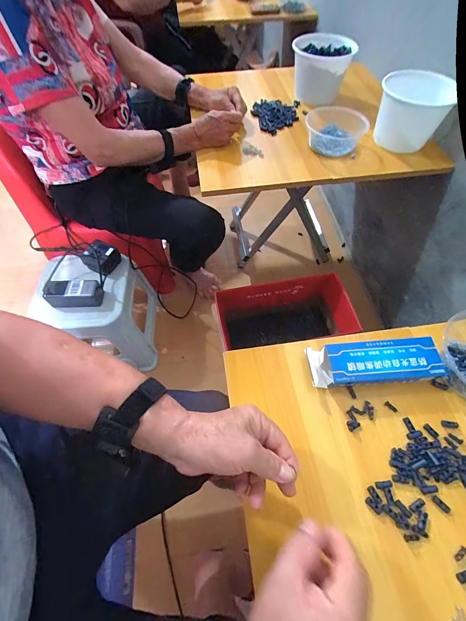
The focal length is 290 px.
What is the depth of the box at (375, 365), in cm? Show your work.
Edge pixels: (309, 368), (441, 357)
Actual size ~ 18.5 cm
Size in the image = sqrt((441 - 309)**2 + (368 - 357)**2) = 132 px
Depth = focal length * actual size / size in the image = 290 * 18.5 / 132 = 40.6 cm
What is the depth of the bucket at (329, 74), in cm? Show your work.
Edge pixels: (325, 32), (325, 105)
Actual size ~ 20.2 cm
Size in the image = 105 - 32 = 73 px
Depth = focal length * actual size / size in the image = 290 * 20.2 / 73 = 80.2 cm
